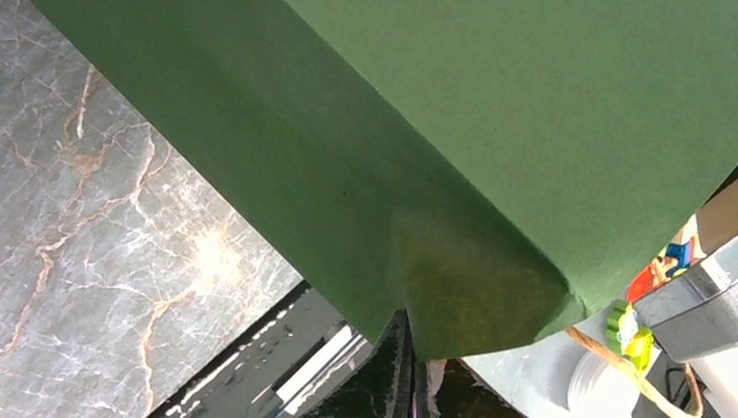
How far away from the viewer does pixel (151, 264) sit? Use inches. 12.3 in
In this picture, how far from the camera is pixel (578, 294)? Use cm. 8.6 cm
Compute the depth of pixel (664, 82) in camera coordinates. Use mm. 96 mm
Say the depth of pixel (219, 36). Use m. 0.119 m
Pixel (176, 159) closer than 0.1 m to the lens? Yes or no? no
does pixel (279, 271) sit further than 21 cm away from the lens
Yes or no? yes
